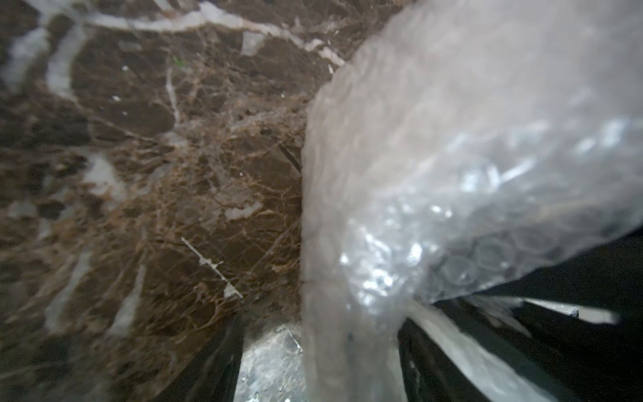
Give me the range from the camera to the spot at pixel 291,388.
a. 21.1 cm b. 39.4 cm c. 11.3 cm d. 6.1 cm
c

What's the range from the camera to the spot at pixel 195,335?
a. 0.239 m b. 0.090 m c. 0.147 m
b

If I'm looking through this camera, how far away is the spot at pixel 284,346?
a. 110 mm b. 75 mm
a

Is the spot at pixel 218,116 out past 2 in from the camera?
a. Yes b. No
a

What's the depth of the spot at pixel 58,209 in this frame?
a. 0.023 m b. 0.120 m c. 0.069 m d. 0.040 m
c

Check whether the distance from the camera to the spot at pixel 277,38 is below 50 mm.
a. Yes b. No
b

